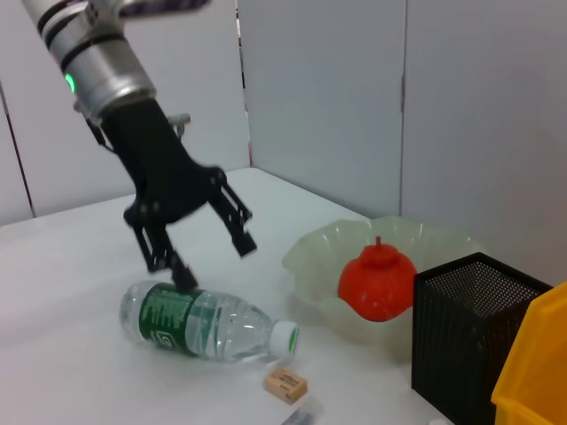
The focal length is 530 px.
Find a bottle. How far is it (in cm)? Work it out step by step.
Location: (208, 323)
Edge pixels: (201, 359), (214, 291)
Apparent size = sqrt((214 - 201)**2 + (359 - 291)**2) = 69 px
True size ~ 6.3 cm
Distance from the camera = focal length * true size / apparent size = 530 * 6.3 / 69 = 48.4 cm
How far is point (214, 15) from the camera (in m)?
0.942
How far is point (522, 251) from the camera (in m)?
0.614
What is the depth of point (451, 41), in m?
0.616
